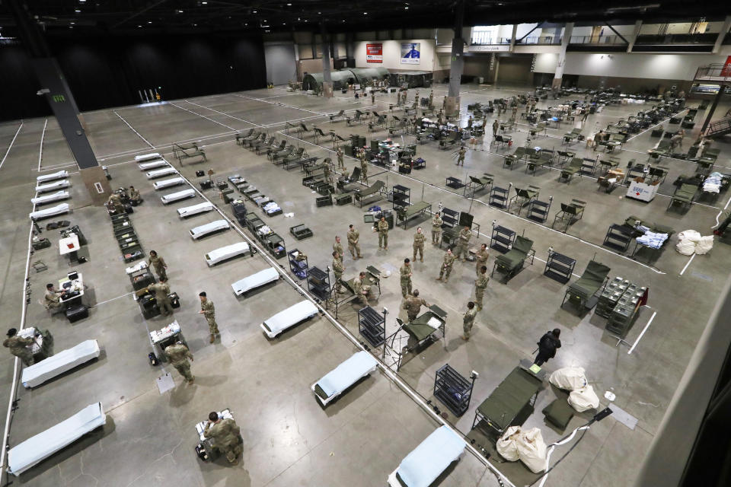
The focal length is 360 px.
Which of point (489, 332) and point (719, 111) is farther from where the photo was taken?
point (719, 111)

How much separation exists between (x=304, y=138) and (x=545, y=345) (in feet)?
87.8

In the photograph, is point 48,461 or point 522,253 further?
point 522,253

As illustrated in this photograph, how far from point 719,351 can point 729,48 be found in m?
54.4

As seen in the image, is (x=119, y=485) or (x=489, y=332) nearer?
(x=119, y=485)

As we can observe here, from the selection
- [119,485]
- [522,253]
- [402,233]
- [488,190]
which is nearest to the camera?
[119,485]

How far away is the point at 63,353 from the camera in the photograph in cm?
1068

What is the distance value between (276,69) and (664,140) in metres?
56.6

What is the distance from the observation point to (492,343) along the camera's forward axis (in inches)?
432

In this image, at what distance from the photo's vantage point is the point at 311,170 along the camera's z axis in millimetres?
22906

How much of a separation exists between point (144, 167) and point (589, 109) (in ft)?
134

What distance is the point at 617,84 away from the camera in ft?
156

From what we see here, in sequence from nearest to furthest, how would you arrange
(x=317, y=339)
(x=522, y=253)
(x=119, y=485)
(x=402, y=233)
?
(x=119, y=485) < (x=317, y=339) < (x=522, y=253) < (x=402, y=233)

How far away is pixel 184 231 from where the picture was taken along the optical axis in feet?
57.3

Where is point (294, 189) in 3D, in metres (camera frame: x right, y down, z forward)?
(-4.33, -3.31, 21.59)

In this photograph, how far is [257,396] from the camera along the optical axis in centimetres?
971

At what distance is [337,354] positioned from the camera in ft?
35.5

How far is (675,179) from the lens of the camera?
70.0ft

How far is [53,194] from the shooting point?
2147 cm

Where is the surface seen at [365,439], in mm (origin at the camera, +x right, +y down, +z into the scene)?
(-9, 4794, 8680)

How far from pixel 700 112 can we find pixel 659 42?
39.3ft

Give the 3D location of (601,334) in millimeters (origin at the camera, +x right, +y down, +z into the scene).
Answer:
(7477, 2878, 11227)

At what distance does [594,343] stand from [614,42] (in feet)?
166
